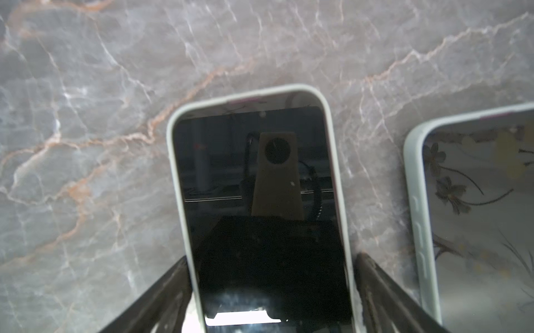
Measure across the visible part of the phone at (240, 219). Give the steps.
True size ~ 7.7 cm
Edges: (181, 228), (343, 204)
Size in the image = sqrt((343 - 181)**2 + (228 - 204)**2) = 164 px
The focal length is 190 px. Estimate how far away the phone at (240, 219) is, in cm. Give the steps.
Distance from the camera = focal length * true size / size in the image = 190 * 7.7 / 164 = 8.9 cm
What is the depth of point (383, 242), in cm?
10.0
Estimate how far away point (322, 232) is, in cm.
8.9
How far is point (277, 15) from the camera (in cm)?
9.6
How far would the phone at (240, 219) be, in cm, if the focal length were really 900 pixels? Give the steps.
Distance from the camera = focal length * true size / size in the image = 900 * 7.7 / 164 = 42.3 cm
